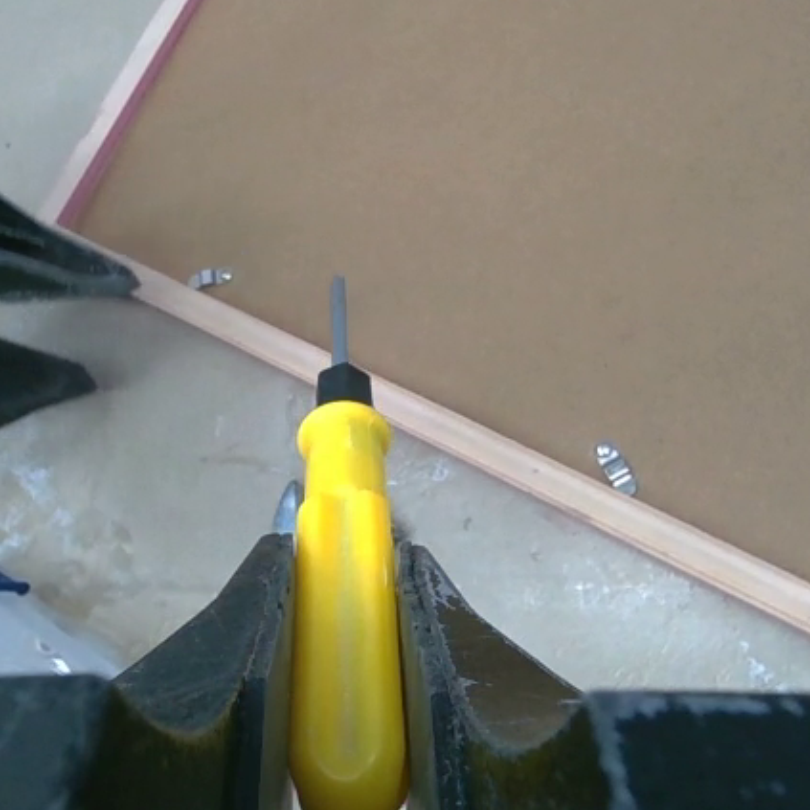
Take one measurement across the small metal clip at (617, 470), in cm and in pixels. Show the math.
Actual size ≈ 2.3 cm
Opposite edges: (600, 442), (632, 495)
Size in the image = sqrt((632 - 600)^2 + (495 - 442)^2) = 62 px
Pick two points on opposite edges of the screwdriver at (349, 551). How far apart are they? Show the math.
Actual size ≈ 1.5 cm
Opposite edges: (297, 554), (393, 550)
Size in the image = sqrt((393 - 297)^2 + (554 - 550)^2) = 96 px
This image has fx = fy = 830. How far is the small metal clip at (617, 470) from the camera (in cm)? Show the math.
Distance = focal length * actual size / size in the image = 830 * 2.3 / 62 = 30.8 cm
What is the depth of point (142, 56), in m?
0.449
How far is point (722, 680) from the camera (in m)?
0.294
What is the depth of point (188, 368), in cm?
39.8
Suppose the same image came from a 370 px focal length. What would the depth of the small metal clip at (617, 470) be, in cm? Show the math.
Distance = focal length * actual size / size in the image = 370 * 2.3 / 62 = 13.7 cm
